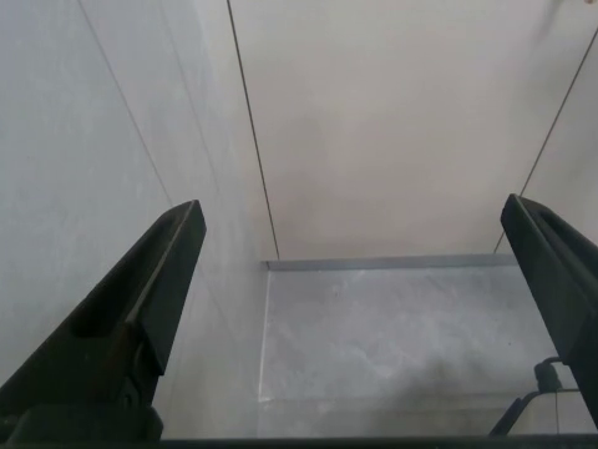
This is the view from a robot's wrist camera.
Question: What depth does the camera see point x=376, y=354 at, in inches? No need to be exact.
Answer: 28

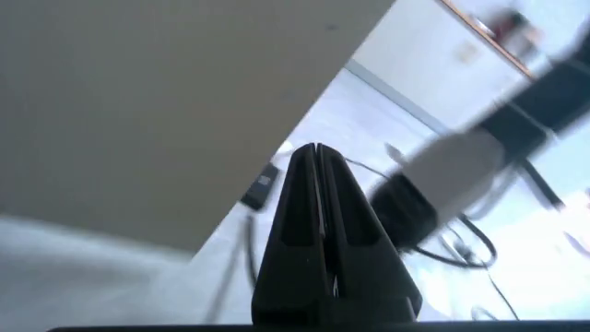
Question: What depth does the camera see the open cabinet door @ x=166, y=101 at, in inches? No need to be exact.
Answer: 14

